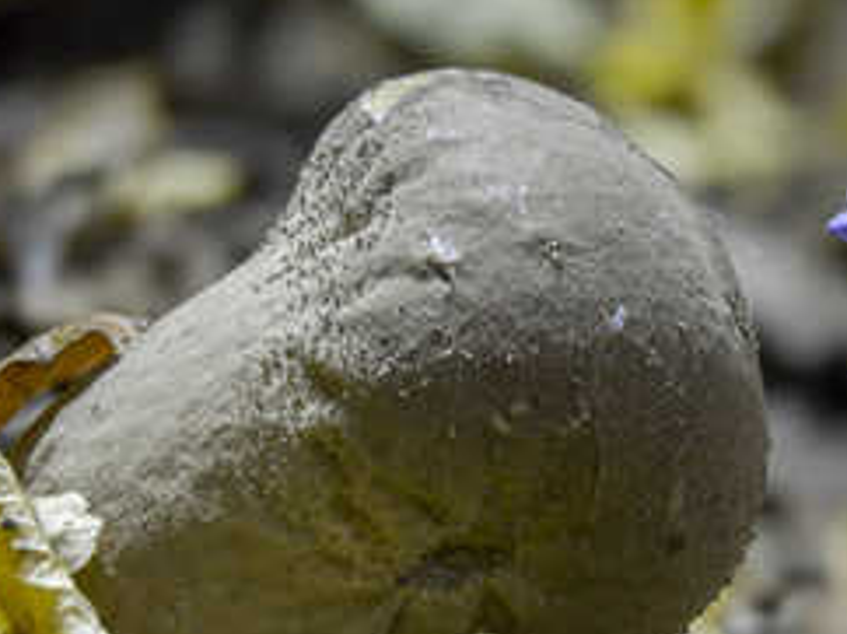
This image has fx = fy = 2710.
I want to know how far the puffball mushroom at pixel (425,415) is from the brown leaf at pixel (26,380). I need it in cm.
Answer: 8.5 centimetres
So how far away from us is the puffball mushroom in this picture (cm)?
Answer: 39.1 centimetres
